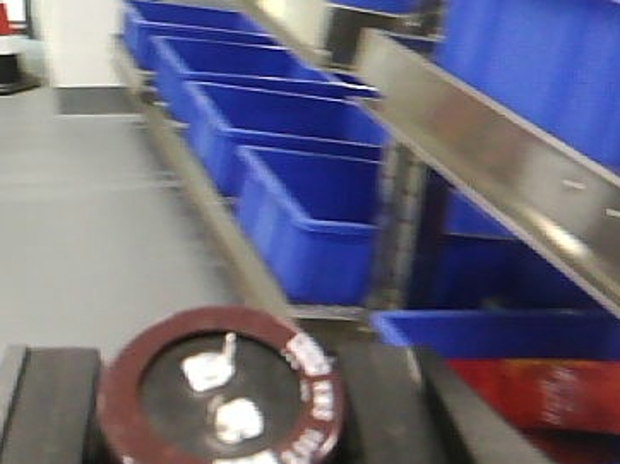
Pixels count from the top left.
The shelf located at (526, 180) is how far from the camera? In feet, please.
Approx. 2.7 feet
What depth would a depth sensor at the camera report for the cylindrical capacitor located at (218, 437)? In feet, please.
Approx. 0.3 feet
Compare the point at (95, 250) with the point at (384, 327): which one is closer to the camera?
The point at (384, 327)
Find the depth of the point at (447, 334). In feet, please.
Approx. 4.4 feet
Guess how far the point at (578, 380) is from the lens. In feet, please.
Approx. 4.4 feet
